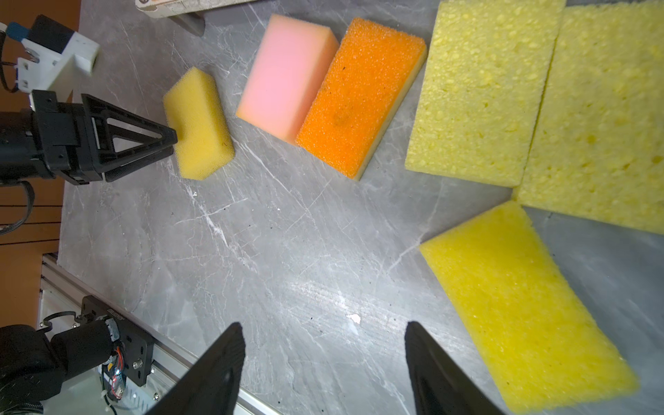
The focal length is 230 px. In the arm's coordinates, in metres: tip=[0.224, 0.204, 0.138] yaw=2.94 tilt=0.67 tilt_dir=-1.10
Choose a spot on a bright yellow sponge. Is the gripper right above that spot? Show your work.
Bright yellow sponge: pixel (520, 305)
Where the gripper would land: (383, 266)
Gap right in the image: about 0.092 m
Gap up in the image: about -0.012 m
Image right, in the arm's axes = (cos(yaw), sin(yaw)) = (cos(2.94), sin(2.94)) = (-0.980, 0.200)
Image up, in the arm's axes = (-sin(yaw), cos(yaw)) = (-0.200, -0.980)
Move = gap right * image right + gap up * image up = 0.092 * (-0.980, 0.200) + (-0.012) * (-0.200, -0.980) = (-0.088, 0.030) m
Goal = tip + move = (0.224, 0.204) + (-0.088, 0.030) = (0.136, 0.234) m
Distance to move = sqrt((-0.088)^2 + 0.030^2) = 0.093 m
Lined up (within 0.02 m)? 0.093 >= 0.02, so no
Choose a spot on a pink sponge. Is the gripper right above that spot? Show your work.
Pink sponge: pixel (284, 75)
Where the gripper would land: (383, 266)
Gap right in the image: about -0.083 m
Gap up in the image: about 0.166 m
Image right, in the arm's axes = (cos(yaw), sin(yaw)) = (cos(2.94), sin(2.94)) = (-0.980, 0.200)
Image up, in the arm's axes = (-sin(yaw), cos(yaw)) = (-0.200, -0.980)
Move = gap right * image right + gap up * image up = -0.083 * (-0.980, 0.200) + 0.166 * (-0.200, -0.980) = (0.048, -0.179) m
Goal = tip + move = (0.224, 0.204) + (0.048, -0.179) = (0.272, 0.025) m
Distance to move = sqrt(0.048^2 + (-0.179)^2) = 0.185 m
Lined up (within 0.02 m)? 0.185 >= 0.02, so no
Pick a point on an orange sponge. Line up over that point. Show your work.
Orange sponge: pixel (359, 97)
Where the gripper would land: (383, 266)
Gap right in the image: about -0.014 m
Gap up in the image: about 0.137 m
Image right, in the arm's axes = (cos(yaw), sin(yaw)) = (cos(2.94), sin(2.94)) = (-0.980, 0.200)
Image up, in the arm's axes = (-sin(yaw), cos(yaw)) = (-0.200, -0.980)
Move = gap right * image right + gap up * image up = -0.014 * (-0.980, 0.200) + 0.137 * (-0.200, -0.980) = (-0.014, -0.137) m
Goal = tip + move = (0.224, 0.204) + (-0.014, -0.137) = (0.210, 0.067) m
Distance to move = sqrt((-0.014)^2 + (-0.137)^2) = 0.138 m
Already lined up (within 0.02 m)? 0.138 >= 0.02, so no
